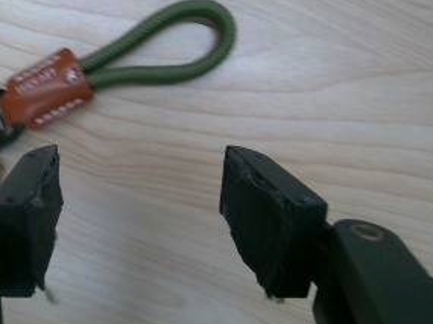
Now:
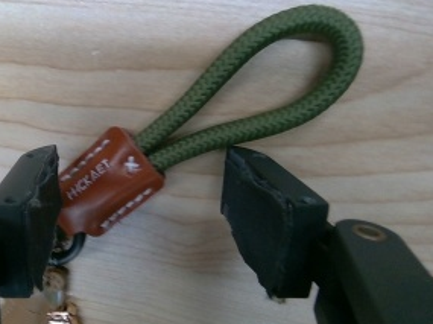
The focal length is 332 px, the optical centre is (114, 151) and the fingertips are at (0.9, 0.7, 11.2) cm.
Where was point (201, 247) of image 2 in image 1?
[113, 160]
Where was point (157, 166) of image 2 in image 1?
[90, 83]
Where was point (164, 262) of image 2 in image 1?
[83, 170]
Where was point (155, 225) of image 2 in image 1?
[80, 137]
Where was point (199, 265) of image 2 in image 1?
[110, 176]
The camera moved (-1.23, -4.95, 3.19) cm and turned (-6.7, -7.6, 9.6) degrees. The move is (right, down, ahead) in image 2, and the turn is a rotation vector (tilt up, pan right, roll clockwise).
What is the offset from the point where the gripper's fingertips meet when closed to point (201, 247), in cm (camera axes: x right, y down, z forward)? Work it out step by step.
Same point in image 1: (113, 160)
Lens distortion: small
Corrected for the turn = (113, 160) rotated by (6.7, 7.6, -9.6) degrees = (155, 117)
Parallax in y = 117 - 247 = -130 px
Pixels from centre = 117 - 151 = -34 px
Depth = (focal length * move down - pixels from centre * move ahead) / parallax = (332 * (-4.95) - (-34) * 3.19) / (-130) = (-1643.4 - (-108.46)) / (-130) = -1534.94 / (-130) = 11.8 cm
Right of the camera = (x - centre x) * depth / focal length = (201 - 114) * 11.8 / 332 = 3.1 cm
Down from the camera = (y - centre y) * depth / focal length = (247 - 151) * 11.8 / 332 = 3.4 cm
From the fingertips = (right, down, depth) - fingertips = (3.1, 3.4, 11.8) - (0.9, 0.7, 11.2) = (2.2, 2.7, 0.6) cm
Between the fingers? no
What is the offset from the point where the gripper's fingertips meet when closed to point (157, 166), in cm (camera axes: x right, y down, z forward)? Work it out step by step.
Same point in image 1: (90, 83)
Lens distortion: small
Corrected for the turn = (90, 83) rotated by (6.7, 7.6, -9.6) degrees = (119, 43)
Parallax in y = 43 - 166 = -123 px
Pixels from centre = 43 - 151 = -108 px
Depth = (focal length * move down - pixels from centre * move ahead) / parallax = (332 * (-4.95) - (-108) * 3.19) / (-123) = (-1643.4 - (-344.52)) / (-123) = -1298.88 / (-123) = 10.6 cm
Right of the camera = (x - centre x) * depth / focal length = (157 - 114) * 10.6 / 332 = 1.4 cm
Down from the camera = (y - centre y) * depth / focal length = (166 - 151) * 10.6 / 332 = 0.5 cm
From the fingertips = (right, down, depth) - fingertips = (1.4, 0.5, 10.6) - (0.9, 0.7, 11.2) = (0.5, -0.2, -0.6) cm
Between the fingers? yes
